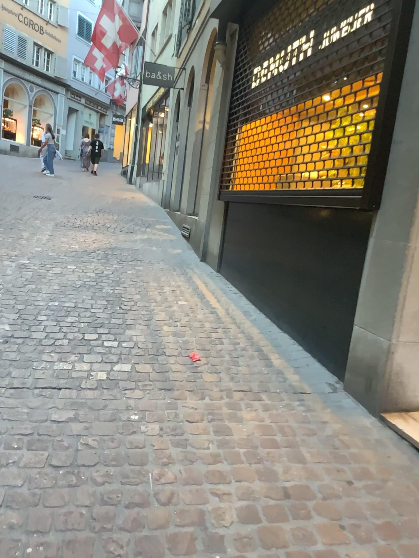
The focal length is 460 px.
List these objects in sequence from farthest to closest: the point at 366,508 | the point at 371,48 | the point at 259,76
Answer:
the point at 259,76 → the point at 371,48 → the point at 366,508

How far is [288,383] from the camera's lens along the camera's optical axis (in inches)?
107

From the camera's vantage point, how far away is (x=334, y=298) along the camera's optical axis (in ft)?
9.53

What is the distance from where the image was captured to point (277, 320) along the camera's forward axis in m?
3.65

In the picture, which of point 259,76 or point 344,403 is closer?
point 344,403

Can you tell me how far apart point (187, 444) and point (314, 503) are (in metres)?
0.56

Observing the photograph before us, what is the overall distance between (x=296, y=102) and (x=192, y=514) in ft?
9.25

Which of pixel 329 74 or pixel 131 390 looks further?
pixel 329 74

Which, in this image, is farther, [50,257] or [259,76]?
[50,257]

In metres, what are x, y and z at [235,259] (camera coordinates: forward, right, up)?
(4.73, 0.27, 0.14)

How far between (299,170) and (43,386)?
2208 mm

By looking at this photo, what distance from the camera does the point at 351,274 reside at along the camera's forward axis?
109 inches

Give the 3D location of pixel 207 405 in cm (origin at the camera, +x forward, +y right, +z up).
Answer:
(235, -1, -67)

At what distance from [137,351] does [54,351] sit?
49 centimetres

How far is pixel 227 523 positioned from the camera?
1582mm

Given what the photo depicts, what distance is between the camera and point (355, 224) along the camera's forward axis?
276cm

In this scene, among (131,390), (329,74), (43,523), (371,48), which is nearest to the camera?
(43,523)

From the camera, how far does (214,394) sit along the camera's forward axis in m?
2.47

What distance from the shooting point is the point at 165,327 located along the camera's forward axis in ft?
11.0

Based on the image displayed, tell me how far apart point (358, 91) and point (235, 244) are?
227cm

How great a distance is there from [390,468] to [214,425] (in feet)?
2.59

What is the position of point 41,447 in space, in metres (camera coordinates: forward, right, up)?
(1.85, -0.67, -0.69)

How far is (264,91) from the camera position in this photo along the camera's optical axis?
4.12 metres
